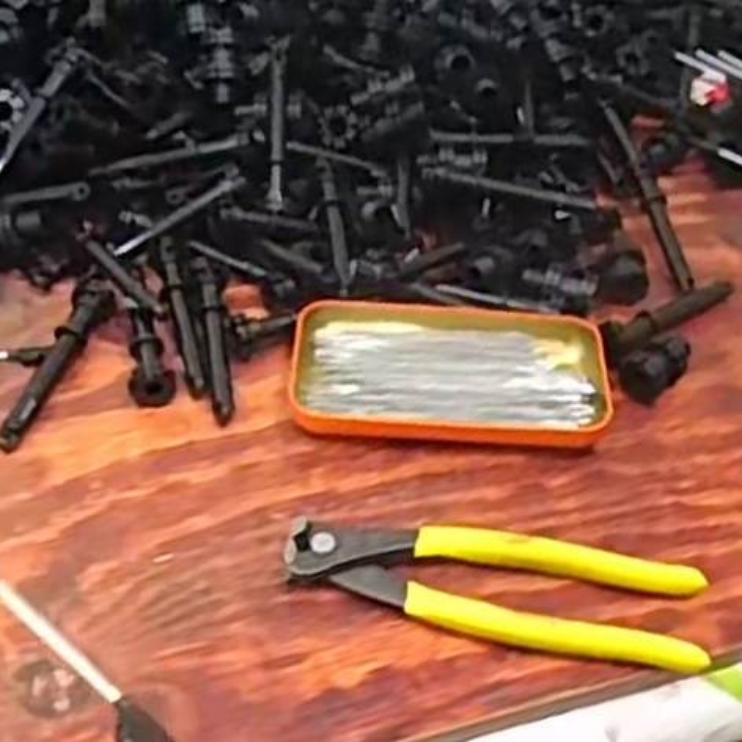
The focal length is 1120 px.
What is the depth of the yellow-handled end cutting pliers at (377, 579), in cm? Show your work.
Opposite edges: (291, 581), (707, 651)
True span across the line of sight ≈ 16.8 cm
Span in pixels = sqrt((707 - 291)^2 + (651 - 581)^2) = 422 px
Depth = focal length * true span / span in pixels = 1120 * 16.8 / 422 = 44.6 cm
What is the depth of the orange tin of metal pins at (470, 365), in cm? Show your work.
Opposite edges: (289, 365), (610, 383)
True span across the line of sight ≈ 15.2 cm
Span in pixels = sqrt((610 - 289)^2 + (383 - 365)^2) = 322 px
Depth = focal length * true span / span in pixels = 1120 * 15.2 / 322 = 52.9 cm
